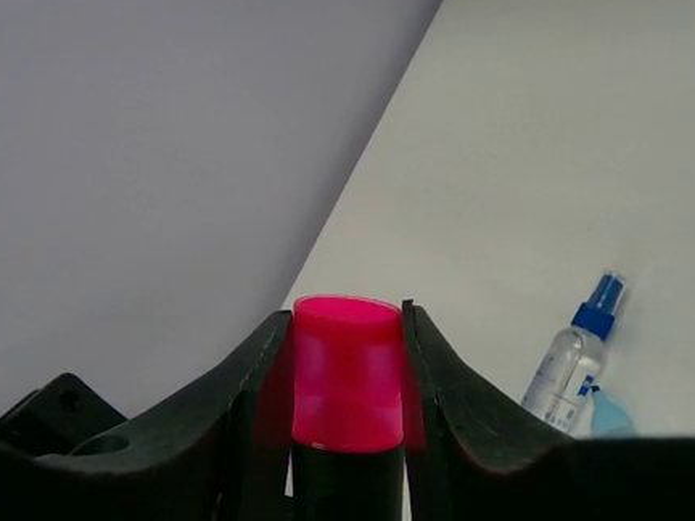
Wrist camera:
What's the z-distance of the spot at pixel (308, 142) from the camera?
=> around 66.7 cm
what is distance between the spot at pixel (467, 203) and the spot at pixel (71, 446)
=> around 40.1 cm
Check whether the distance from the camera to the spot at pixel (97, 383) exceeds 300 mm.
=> yes
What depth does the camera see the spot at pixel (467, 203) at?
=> around 52.5 cm
